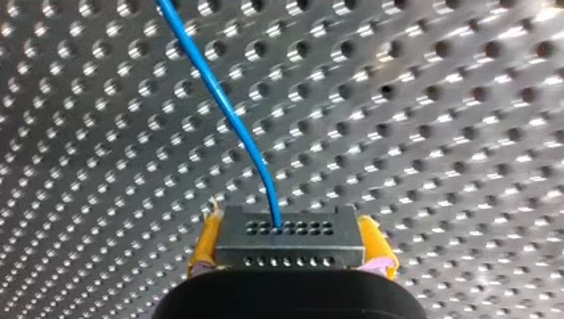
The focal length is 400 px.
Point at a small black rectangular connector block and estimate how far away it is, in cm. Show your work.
Pixel: (315, 242)
Endpoints: (220, 237), (359, 237)
Apparent size = 359 - 220 = 139 px
Real size ≈ 3.9 cm
Depth = focal length * real size / apparent size = 400 * 3.9 / 139 = 11.2 cm
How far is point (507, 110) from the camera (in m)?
0.183
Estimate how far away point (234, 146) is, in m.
0.223
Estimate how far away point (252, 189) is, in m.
0.239
